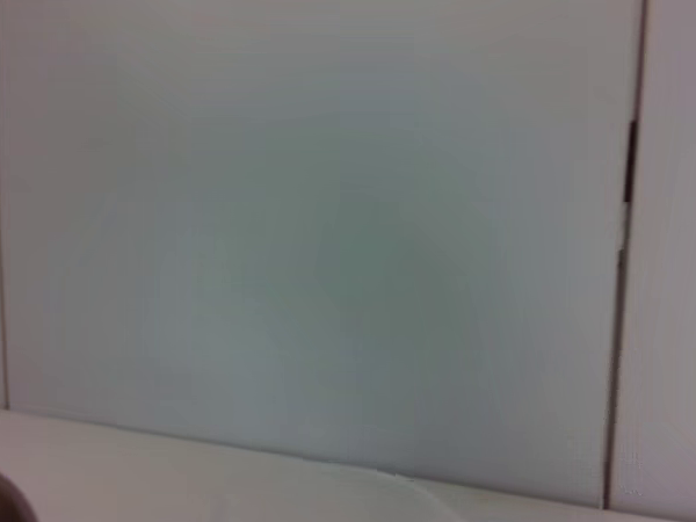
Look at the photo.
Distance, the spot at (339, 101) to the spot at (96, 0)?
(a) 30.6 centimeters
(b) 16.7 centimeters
(b) 16.7 centimeters
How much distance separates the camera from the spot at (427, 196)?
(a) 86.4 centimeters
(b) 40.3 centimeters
(b) 40.3 centimeters
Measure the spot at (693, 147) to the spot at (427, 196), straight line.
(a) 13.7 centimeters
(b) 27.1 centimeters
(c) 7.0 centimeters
(a) 13.7 centimeters
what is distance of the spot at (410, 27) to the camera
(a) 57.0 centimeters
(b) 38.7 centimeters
(b) 38.7 centimeters
